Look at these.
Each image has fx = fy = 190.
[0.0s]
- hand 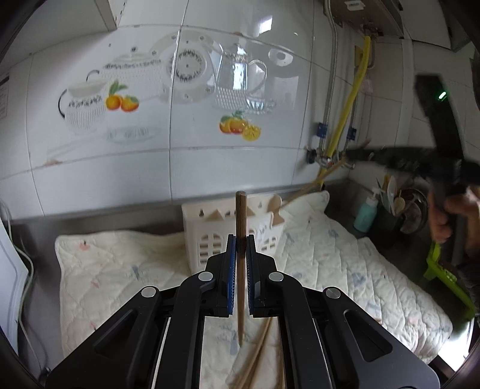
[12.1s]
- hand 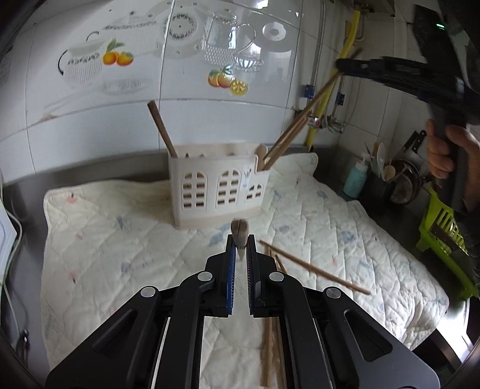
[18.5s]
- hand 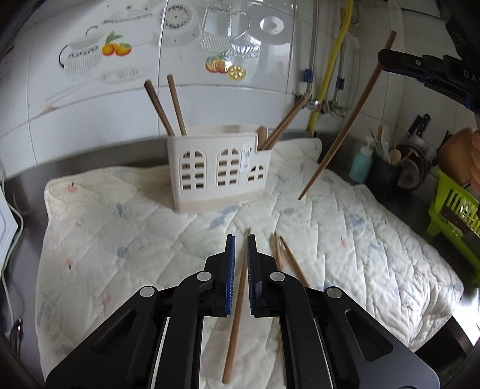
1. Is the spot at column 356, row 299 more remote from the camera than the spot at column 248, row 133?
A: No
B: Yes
A
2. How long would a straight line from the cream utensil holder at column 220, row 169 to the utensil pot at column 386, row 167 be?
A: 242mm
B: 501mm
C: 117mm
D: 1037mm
B
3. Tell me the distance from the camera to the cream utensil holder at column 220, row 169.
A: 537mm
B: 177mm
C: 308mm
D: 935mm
C
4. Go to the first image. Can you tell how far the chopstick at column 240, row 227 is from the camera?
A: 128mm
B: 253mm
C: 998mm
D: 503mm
A
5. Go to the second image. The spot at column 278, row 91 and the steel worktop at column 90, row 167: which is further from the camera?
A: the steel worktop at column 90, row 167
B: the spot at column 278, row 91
B
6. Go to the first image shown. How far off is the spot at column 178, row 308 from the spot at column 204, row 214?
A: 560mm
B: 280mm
B
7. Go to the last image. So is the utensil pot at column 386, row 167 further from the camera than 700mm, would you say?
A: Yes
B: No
B
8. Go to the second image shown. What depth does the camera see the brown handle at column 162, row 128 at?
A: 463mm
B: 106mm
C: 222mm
C
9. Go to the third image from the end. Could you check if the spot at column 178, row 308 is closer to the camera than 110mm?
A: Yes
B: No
A
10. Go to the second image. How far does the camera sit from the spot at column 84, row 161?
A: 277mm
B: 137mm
A
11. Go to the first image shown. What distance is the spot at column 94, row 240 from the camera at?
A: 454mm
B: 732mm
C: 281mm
C
